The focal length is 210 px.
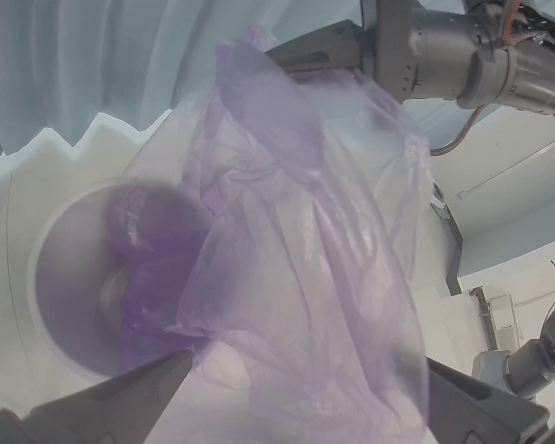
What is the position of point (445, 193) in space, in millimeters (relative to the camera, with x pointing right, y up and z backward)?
(1901, 375, -1942)

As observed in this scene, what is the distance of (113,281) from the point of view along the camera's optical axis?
318 millimetres

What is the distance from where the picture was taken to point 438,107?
1062 mm

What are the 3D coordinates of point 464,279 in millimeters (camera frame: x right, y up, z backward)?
(1297, -362, -1076)

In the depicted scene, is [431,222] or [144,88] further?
[431,222]

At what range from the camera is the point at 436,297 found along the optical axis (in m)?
1.01

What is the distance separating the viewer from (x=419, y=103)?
38.72 inches

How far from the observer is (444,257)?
1.40 metres

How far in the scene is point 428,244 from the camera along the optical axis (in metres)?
1.26

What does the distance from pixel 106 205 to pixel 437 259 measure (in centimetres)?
178.2

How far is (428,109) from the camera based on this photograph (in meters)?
1.06

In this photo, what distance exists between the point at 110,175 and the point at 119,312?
0.33 meters

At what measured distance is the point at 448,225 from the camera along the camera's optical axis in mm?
1911

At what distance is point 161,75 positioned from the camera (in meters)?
0.41

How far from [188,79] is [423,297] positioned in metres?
1.38

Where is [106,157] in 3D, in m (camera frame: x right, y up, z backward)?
(-0.436, 0.177, -0.436)

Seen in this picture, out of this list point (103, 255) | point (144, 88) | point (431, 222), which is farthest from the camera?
point (431, 222)

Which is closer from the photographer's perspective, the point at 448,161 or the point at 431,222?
the point at 431,222

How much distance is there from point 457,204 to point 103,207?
280.7 centimetres

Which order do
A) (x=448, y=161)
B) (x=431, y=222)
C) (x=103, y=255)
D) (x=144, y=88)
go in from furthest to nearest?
(x=448, y=161) > (x=431, y=222) > (x=144, y=88) > (x=103, y=255)

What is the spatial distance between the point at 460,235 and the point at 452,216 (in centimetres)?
24.4

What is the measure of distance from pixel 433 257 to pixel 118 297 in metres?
1.69
